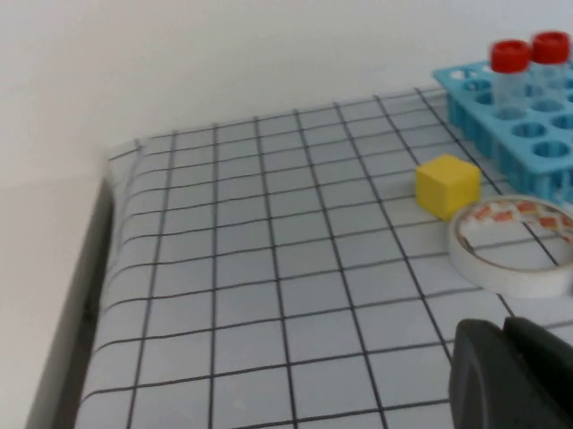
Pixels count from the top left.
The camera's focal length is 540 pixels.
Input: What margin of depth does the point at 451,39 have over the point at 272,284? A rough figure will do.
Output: 21 centimetres.
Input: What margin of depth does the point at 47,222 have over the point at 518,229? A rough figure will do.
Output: 19 centimetres.
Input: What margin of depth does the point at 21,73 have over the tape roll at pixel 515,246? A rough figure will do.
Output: 21 centimetres.
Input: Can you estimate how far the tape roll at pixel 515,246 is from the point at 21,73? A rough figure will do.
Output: 55 centimetres.
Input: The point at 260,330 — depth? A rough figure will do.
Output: 38 centimetres.
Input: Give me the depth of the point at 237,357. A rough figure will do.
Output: 36 centimetres.
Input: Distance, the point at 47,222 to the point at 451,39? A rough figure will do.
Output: 50 centimetres.
